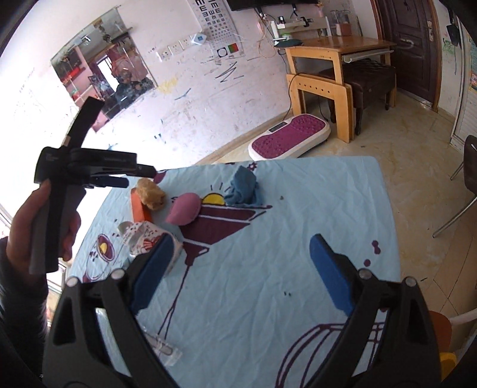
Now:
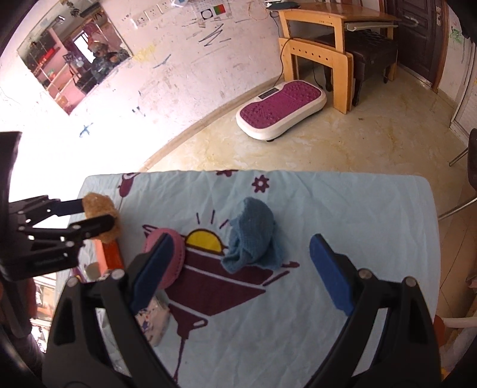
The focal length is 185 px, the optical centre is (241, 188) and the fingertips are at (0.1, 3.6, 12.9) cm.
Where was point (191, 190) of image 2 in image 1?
[208, 173]
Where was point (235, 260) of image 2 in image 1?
[230, 197]
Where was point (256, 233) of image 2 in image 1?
[244, 183]
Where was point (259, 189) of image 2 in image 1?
[250, 169]
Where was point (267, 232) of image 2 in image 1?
[251, 185]
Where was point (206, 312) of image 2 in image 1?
[209, 242]
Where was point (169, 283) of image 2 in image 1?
[186, 222]
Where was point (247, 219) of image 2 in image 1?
[239, 174]
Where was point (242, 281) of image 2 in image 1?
[236, 218]
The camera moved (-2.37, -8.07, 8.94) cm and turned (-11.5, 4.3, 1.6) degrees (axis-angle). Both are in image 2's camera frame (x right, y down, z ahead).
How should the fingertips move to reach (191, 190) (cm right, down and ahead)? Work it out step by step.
Same point in image 1: (208, 173)
Lens distortion: small
With the camera's turn undone = (208, 173) rotated by (11.5, -4.3, -1.6) degrees = (191, 135)
Shift in y = 135 - 190 = -55 px
Pixels from centre = 135 - 188 = -53 px
Depth = (focal length * move down - pixels from centre * move ahead) / shift = (185 * (-8.07) - (-53) * 8.94) / (-55) = (-1492.95 - (-473.82)) / (-55) = -1019.13 / (-55) = 18.5 cm
Right of the camera ~ -5.2 cm
Down from the camera ~ 0.2 cm
Offset = (right, down, depth) - fingertips = (-5.2, 0.2, 18.5) - (0.1, 3.6, 12.9) = (-5.3, -3.4, 5.6) cm
If I closed now, would that point be between the fingertips? no
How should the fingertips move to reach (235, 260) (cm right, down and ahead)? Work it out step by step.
Same point in image 1: (230, 197)
Lens distortion: small
With the camera's turn undone = (230, 197) rotated by (11.5, -4.3, -1.6) degrees = (215, 160)
Shift in y = 160 - 260 = -100 px
Pixels from centre = 160 - 188 = -28 px
Depth = (focal length * move down - pixels from centre * move ahead) / shift = (185 * (-8.07) - (-28) * 8.94) / (-100) = (-1492.95 - (-250.32)) / (-100) = -1242.63 / (-100) = 12.4 cm
Right of the camera ~ -0.5 cm
Down from the camera ~ 5.1 cm
Offset = (right, down, depth) - fingertips = (-0.5, 5.1, 12.4) - (0.1, 3.6, 12.9) = (-0.6, 1.5, -0.5) cm
If I closed now, would that point be between the fingertips? maybe
